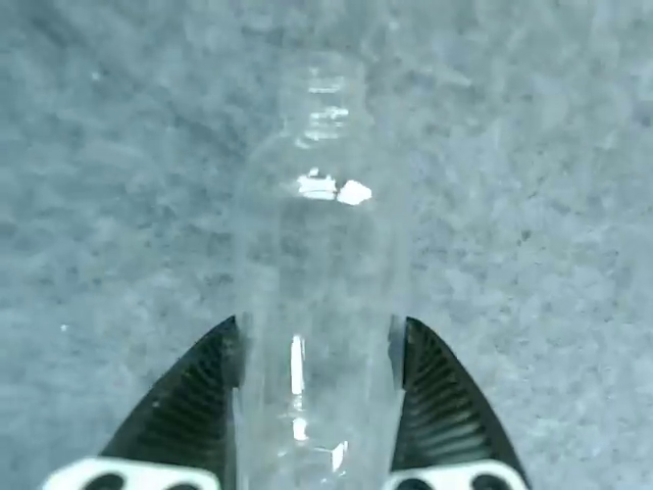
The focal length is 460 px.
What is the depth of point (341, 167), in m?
0.12
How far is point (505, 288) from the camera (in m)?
0.14
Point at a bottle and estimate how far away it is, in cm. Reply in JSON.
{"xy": [320, 194], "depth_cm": 12.0}
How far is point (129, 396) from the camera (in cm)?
14.2
